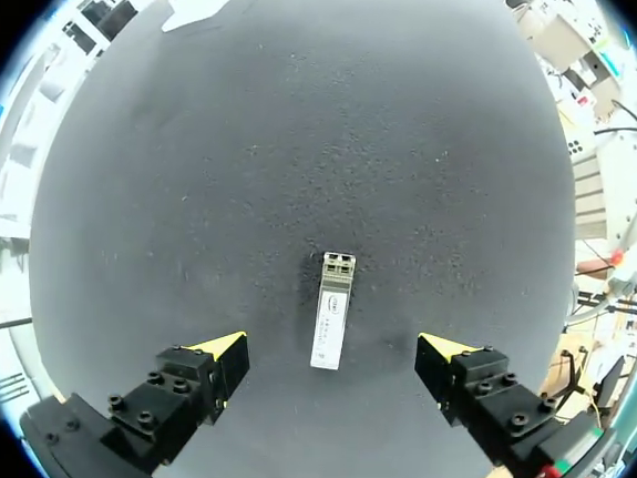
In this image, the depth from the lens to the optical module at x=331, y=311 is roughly 10 centimeters.
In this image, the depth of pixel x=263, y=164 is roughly 12 centimeters.
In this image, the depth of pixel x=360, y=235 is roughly 11 centimeters.
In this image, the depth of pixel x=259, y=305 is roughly 11 centimeters.
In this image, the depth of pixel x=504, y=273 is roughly 10 centimeters.
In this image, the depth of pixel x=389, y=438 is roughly 10 centimeters.
